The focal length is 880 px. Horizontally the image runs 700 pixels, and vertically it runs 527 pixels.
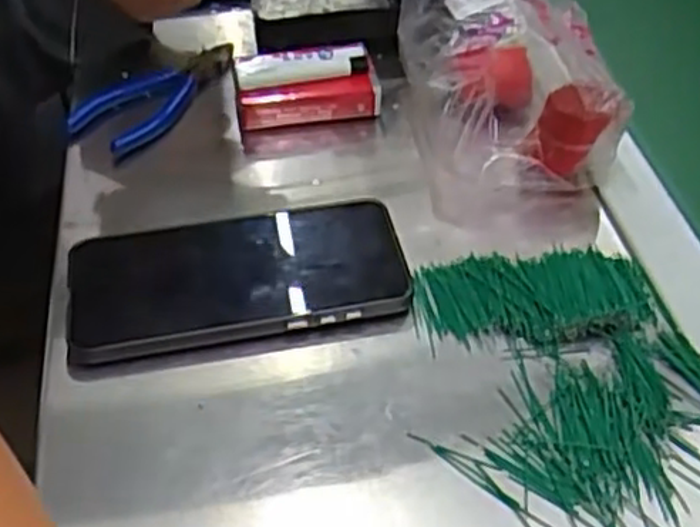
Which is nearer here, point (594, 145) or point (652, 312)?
point (652, 312)

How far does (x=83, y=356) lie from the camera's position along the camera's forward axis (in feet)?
1.352

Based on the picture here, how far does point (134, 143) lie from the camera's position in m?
0.527

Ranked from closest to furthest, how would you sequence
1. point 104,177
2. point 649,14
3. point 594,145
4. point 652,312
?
point 652,312, point 594,145, point 104,177, point 649,14

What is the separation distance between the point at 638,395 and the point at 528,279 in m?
0.081

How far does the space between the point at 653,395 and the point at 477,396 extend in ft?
0.266

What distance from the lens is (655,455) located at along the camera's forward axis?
373 millimetres

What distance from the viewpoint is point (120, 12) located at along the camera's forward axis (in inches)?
23.77

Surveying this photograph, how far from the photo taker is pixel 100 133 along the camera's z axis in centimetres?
56.7

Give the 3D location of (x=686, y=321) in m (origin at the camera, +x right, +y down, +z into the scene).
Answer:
(0.166, 0.028, 0.426)

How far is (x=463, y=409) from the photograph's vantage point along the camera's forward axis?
1.284 ft

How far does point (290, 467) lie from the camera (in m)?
0.374

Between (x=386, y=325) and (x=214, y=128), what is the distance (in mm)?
266

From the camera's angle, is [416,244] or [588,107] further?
[416,244]

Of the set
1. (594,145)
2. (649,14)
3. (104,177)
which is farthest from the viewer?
(649,14)

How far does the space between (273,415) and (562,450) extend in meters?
0.129

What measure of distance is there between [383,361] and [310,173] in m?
0.315

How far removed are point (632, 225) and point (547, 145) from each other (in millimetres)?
65

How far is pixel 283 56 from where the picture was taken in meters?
0.565

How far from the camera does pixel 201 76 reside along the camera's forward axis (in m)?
0.607

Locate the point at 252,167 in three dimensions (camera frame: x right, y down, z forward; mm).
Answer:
(-73, -73, 672)

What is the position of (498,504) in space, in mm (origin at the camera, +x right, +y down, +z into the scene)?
(62, 100, 361)

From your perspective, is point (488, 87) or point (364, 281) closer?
point (364, 281)
